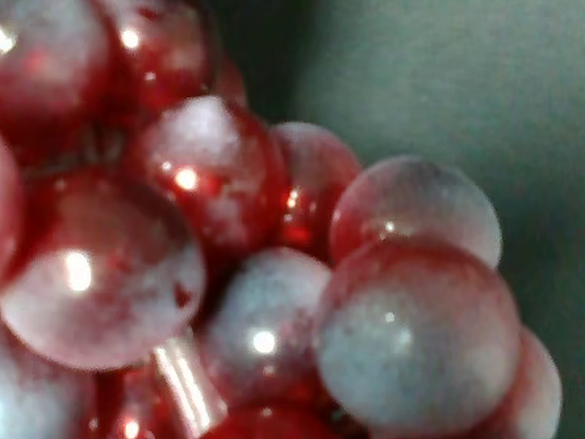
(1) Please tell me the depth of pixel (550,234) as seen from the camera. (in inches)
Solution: 7.3 in
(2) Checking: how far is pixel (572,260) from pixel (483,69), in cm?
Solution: 5.0 cm
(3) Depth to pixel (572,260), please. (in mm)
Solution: 187 mm
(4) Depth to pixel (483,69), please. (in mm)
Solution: 173 mm
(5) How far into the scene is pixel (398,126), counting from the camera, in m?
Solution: 0.174 m
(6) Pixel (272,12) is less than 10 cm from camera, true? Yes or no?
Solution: no
